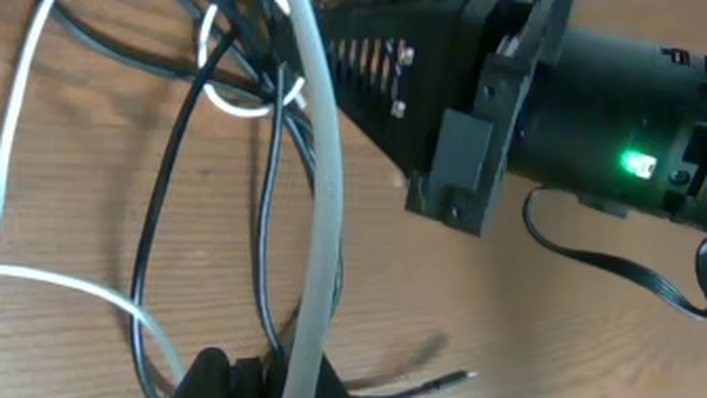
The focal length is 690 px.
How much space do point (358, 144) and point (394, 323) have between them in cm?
10.7

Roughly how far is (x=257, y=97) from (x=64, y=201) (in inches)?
3.98

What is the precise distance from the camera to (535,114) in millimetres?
232

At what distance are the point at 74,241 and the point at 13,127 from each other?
0.165ft

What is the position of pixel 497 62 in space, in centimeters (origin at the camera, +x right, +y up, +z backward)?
(4.2, 4.1, -20.9)

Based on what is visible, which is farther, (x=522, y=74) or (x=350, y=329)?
(x=350, y=329)

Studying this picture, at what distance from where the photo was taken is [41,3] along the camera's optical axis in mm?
233

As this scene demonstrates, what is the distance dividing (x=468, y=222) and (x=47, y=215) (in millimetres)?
153

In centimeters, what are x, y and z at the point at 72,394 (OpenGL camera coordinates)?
(-11.1, -7.8, -26.4)

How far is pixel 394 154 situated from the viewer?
9.81 inches

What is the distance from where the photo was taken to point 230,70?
29.8cm

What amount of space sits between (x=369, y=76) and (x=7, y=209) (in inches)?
5.57

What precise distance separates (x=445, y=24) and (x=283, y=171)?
127 millimetres

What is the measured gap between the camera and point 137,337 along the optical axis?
0.919ft

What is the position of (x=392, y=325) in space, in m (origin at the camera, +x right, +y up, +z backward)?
(0.020, -0.070, -0.398)

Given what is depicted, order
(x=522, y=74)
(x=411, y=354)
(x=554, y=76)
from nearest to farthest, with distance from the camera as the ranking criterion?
(x=522, y=74) → (x=554, y=76) → (x=411, y=354)

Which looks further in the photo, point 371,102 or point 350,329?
point 350,329

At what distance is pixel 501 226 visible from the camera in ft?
1.528

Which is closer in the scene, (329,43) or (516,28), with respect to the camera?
(516,28)

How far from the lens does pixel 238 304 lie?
1.042 feet

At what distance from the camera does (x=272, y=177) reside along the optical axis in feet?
1.048

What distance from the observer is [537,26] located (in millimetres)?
222

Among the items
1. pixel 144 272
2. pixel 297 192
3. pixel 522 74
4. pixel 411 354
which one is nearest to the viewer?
pixel 522 74
